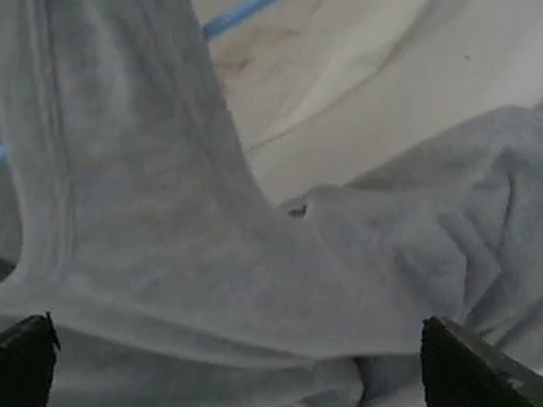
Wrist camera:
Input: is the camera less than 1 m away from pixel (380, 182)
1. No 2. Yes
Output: 2.
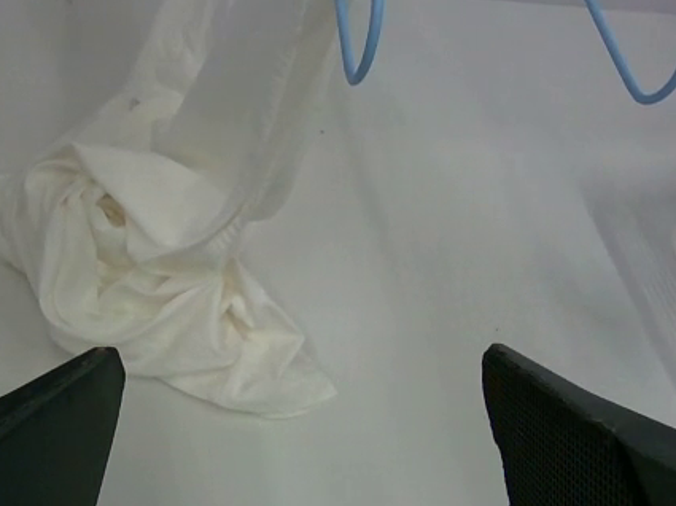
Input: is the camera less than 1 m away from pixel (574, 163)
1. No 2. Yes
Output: 2.
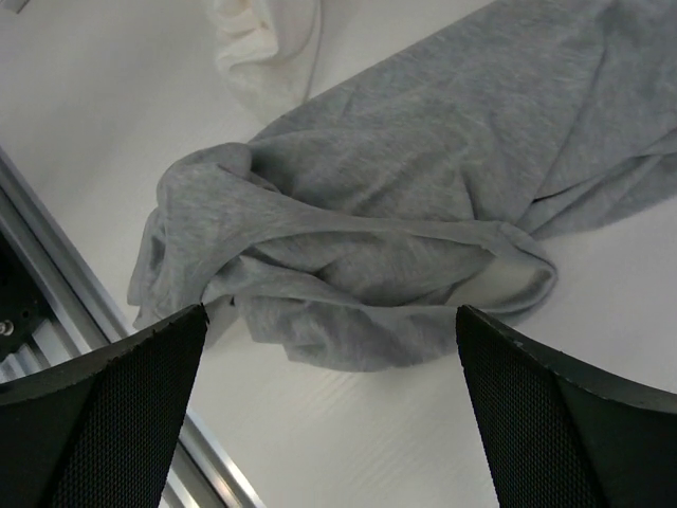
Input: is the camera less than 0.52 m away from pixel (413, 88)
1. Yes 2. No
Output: 1.
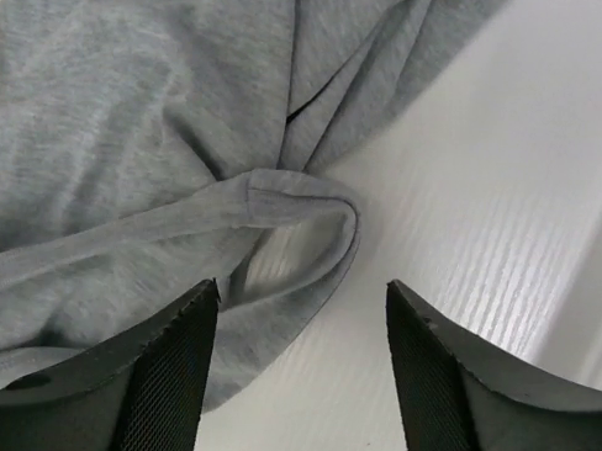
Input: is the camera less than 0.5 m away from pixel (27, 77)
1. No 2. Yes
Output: 2.
